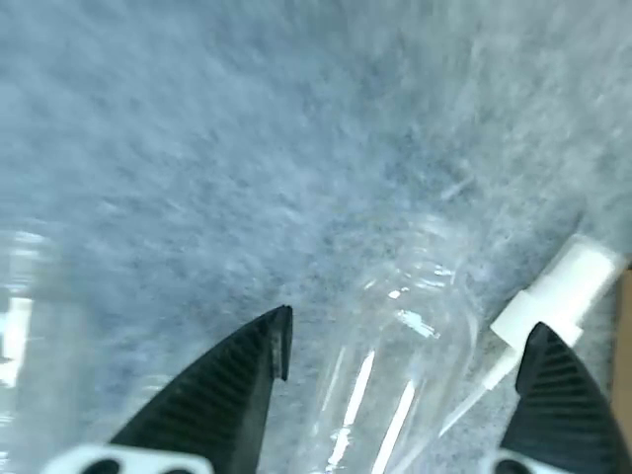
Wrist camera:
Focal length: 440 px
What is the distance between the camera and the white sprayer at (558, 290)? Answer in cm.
13.9 centimeters
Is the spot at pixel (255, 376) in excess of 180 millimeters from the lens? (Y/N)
N
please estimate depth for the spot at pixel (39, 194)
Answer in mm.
146 millimeters
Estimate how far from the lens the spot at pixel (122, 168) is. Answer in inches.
5.7 inches
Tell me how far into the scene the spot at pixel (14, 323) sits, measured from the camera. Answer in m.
0.158 meters
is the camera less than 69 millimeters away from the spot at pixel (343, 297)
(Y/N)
N
